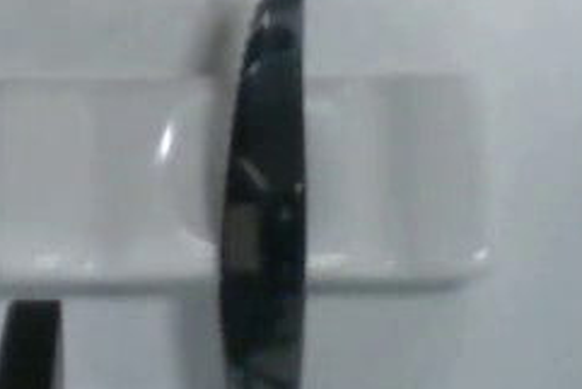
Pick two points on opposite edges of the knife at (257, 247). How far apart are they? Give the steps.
True span ≈ 1.6 cm
Edges: (220, 247), (305, 247)
Span in pixels = 305 - 220 = 85 px
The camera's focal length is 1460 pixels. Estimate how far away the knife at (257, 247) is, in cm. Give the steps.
Distance from the camera = focal length · true span / span in pixels = 1460 · 1.6 / 85 = 27.5 cm
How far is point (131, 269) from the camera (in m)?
0.28
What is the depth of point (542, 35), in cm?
30.2
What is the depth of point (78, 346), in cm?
28.9
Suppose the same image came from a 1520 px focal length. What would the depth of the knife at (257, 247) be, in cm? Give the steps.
Distance from the camera = focal length · true span / span in pixels = 1520 · 1.6 / 85 = 28.6 cm
